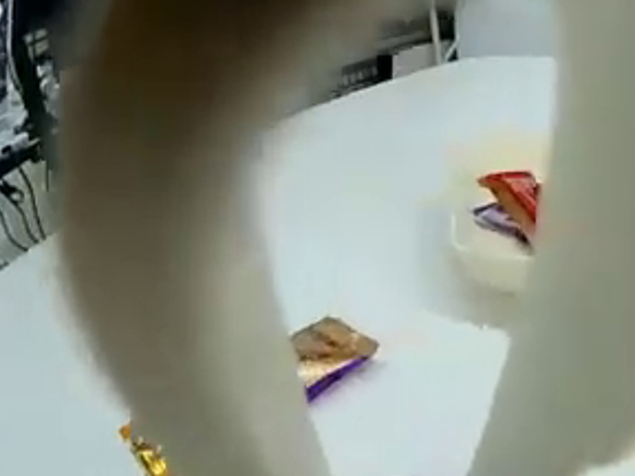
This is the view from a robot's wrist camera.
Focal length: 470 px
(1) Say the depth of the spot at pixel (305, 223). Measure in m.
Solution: 0.350 metres
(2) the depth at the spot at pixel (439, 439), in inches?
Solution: 6.0 inches
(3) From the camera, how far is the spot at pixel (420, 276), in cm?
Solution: 25.0 centimetres
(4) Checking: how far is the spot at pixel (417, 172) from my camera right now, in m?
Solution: 0.394 metres
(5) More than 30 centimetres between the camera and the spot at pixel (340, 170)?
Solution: yes
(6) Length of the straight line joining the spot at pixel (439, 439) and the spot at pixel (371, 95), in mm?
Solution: 717 millimetres
